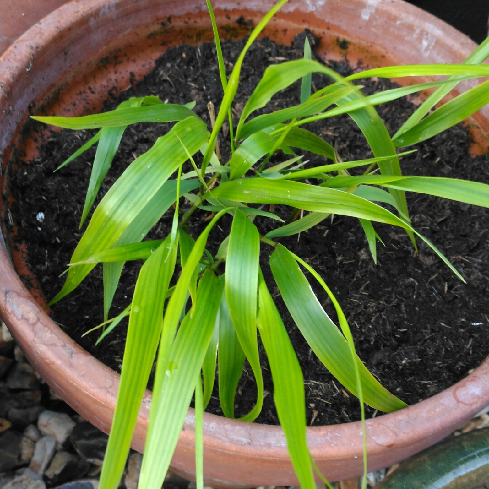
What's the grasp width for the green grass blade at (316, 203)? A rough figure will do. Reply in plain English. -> I'd say 15 mm.
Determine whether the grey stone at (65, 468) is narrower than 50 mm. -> Yes
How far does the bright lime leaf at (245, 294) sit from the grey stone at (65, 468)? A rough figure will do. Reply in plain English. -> Looks like 310 mm.
